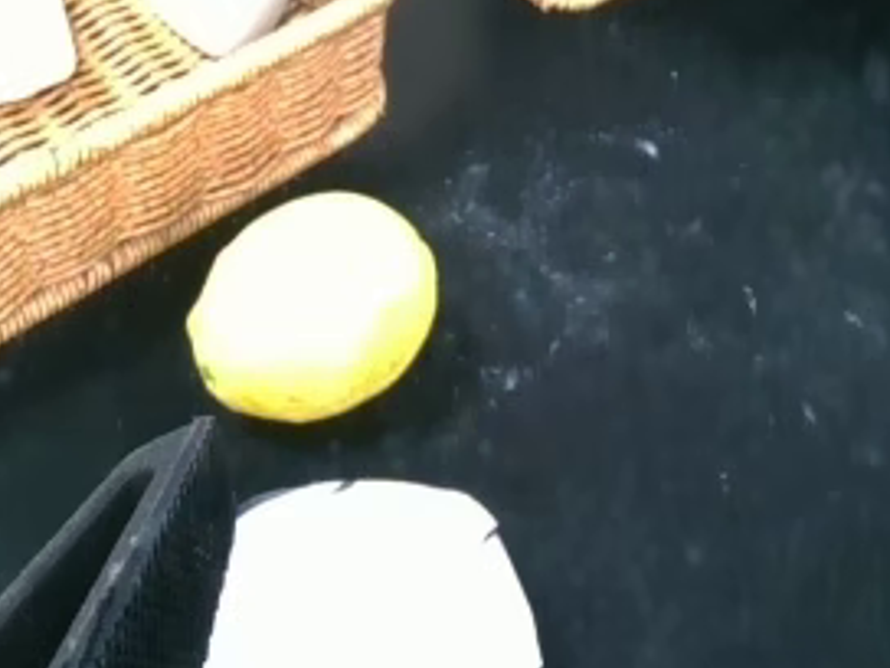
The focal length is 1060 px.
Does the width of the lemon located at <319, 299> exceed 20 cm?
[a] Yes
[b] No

b

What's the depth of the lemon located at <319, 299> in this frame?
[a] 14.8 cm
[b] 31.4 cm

b

